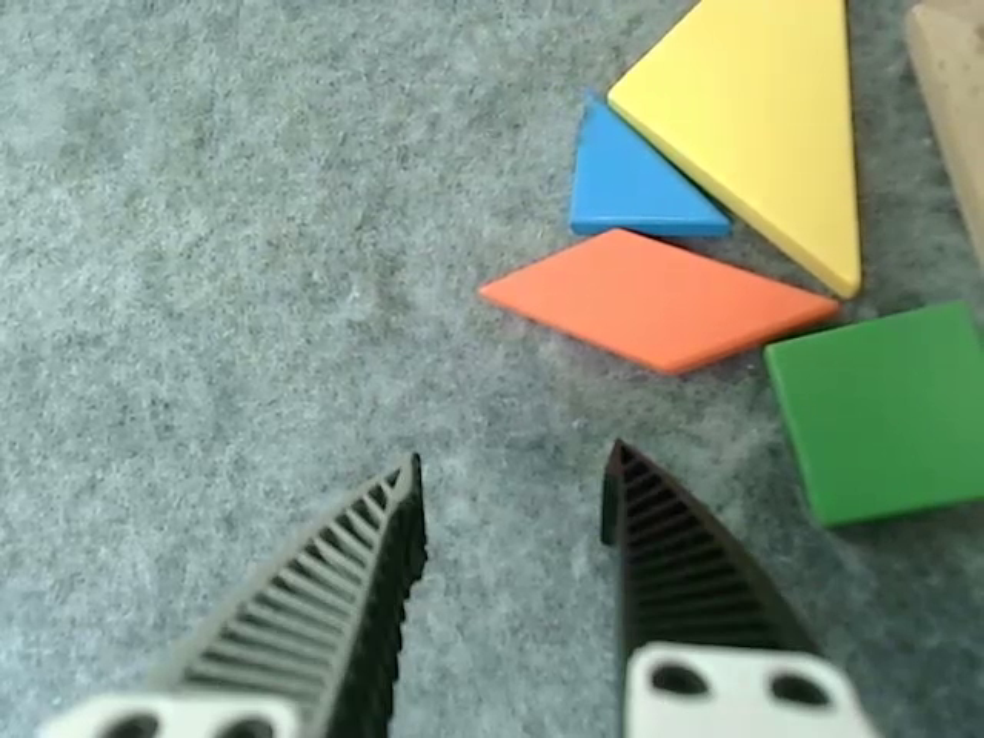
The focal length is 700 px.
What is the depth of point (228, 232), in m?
0.19
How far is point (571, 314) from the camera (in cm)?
14.0
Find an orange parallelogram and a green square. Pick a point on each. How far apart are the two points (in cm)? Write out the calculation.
Orange parallelogram: pixel (661, 300), depth: about 13.5 cm
Green square: pixel (884, 406), depth: about 11.6 cm
Gap in the image plane: about 3.7 cm
Depth gap = 13.5 - 11.6 = 1.9 cm
Total distance = sqrt(gap in the image plane^2 + depth gap^2) = sqrt(3.7^2 + 1.9^2) = 4.2 cm
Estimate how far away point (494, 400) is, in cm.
15.5
